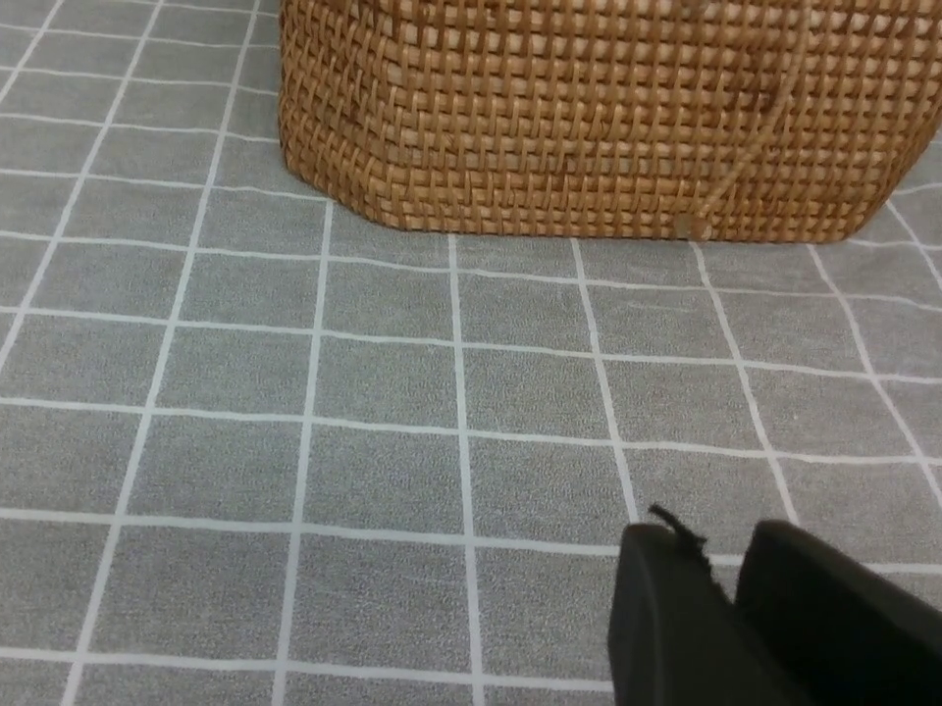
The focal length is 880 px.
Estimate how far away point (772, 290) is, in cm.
32.8
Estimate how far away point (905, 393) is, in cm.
29.7
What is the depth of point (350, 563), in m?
0.235
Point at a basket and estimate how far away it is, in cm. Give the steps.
Location: (619, 108)
Opposite edges: (279, 121), (941, 121)
Apparent span = 941 - 279 = 662 px
Physical span ≈ 24.2 cm
Depth = focal length · physical span / apparent span = 880 · 24.2 / 662 = 32.2 cm
